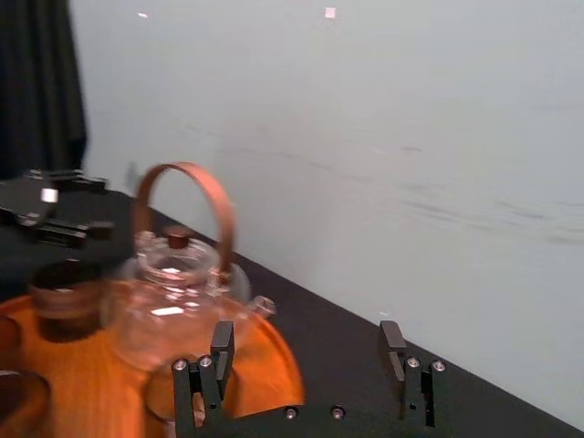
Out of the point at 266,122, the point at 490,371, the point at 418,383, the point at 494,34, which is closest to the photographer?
the point at 418,383

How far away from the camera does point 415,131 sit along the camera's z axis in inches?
15.70

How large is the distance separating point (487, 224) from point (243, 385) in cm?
28.9

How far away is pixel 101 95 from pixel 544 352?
1008mm

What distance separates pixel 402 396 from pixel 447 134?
308 millimetres

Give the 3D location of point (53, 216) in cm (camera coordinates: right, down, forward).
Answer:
(-24.2, -0.8, 35.8)

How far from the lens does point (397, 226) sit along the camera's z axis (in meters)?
0.431

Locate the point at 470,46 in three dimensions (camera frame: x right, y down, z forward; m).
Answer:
(0.173, -0.174, 0.349)

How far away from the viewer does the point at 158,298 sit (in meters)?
0.324

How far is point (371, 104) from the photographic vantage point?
1.401 ft

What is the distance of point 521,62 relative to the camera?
324mm

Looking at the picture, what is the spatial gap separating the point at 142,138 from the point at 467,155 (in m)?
0.673

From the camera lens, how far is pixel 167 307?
1.053 feet

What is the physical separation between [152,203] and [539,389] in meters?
0.748

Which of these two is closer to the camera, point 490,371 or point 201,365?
point 201,365

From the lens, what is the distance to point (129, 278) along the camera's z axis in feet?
1.128

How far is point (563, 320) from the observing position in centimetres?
33.7

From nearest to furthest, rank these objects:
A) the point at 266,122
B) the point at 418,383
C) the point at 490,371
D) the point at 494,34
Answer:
1. the point at 418,383
2. the point at 494,34
3. the point at 490,371
4. the point at 266,122

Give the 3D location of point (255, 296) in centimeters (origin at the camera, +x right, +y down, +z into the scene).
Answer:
(-5.2, 9.8, 49.5)

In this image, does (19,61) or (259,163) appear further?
(19,61)

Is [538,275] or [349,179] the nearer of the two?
[538,275]

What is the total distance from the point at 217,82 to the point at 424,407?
1.916 feet

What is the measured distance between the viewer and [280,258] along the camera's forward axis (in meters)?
0.567
